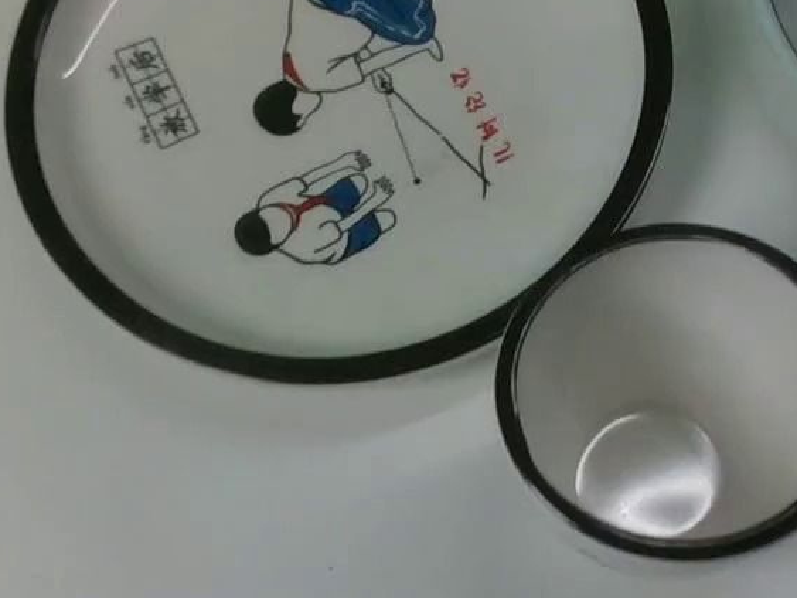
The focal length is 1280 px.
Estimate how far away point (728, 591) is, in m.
0.333
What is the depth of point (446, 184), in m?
0.365
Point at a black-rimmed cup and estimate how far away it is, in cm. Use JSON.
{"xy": [683, 379], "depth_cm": 32.1}
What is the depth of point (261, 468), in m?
0.354
